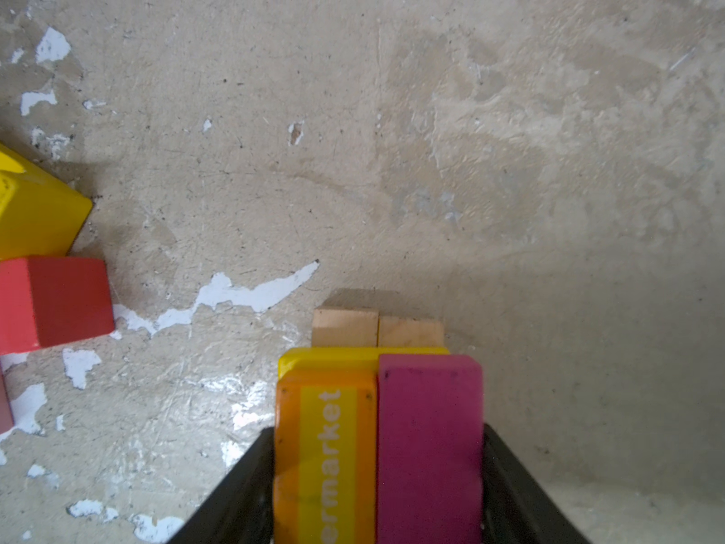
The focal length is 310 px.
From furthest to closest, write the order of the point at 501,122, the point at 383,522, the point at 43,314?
the point at 501,122 → the point at 43,314 → the point at 383,522

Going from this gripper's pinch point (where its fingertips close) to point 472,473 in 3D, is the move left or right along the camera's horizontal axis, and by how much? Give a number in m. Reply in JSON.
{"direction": "right", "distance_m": 0.027}

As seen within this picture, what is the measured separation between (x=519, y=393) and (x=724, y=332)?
0.294ft

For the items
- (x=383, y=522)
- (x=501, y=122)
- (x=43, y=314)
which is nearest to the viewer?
(x=383, y=522)

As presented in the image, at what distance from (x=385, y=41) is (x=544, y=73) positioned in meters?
0.07

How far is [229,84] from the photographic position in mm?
133

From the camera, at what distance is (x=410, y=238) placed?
128 millimetres

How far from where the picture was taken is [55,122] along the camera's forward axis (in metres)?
0.14

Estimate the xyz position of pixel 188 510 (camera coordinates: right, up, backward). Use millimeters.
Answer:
(-72, -93, -131)

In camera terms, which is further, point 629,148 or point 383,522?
point 629,148

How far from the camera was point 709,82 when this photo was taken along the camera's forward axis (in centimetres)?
12.4

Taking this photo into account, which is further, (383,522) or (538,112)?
(538,112)

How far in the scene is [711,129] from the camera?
124 millimetres

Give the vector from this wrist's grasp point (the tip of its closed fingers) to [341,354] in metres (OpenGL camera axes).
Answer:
(-0.009, 0.024, -0.010)

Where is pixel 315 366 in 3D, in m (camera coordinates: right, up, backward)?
(-0.014, -0.027, -0.094)

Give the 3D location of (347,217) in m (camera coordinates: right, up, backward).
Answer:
(-0.006, 0.022, -0.130)

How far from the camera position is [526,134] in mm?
127

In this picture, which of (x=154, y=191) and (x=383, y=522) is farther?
(x=154, y=191)

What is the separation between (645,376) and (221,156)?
0.649 ft

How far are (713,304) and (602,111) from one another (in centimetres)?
8.9

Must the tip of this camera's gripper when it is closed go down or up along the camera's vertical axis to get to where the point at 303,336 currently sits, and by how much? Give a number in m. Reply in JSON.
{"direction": "up", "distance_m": 0.025}

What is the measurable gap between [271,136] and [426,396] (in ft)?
0.37

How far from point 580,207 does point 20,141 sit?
0.24 meters

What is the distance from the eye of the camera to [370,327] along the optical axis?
0.11 metres

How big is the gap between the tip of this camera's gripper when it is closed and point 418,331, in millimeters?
40

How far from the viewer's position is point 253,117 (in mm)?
132

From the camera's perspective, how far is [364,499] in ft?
0.27
